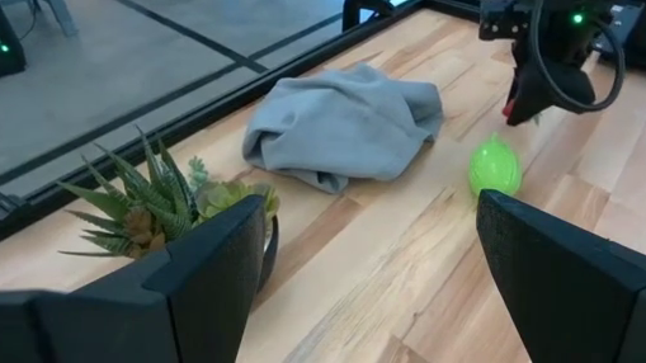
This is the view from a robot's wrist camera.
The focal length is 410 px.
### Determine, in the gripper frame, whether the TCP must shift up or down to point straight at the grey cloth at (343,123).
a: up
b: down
b

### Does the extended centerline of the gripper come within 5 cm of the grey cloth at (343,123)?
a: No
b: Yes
a

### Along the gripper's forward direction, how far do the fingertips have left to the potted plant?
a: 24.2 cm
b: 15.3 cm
b

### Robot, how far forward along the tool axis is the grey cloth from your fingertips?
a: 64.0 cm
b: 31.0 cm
b

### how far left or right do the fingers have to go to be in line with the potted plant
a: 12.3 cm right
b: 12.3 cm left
b

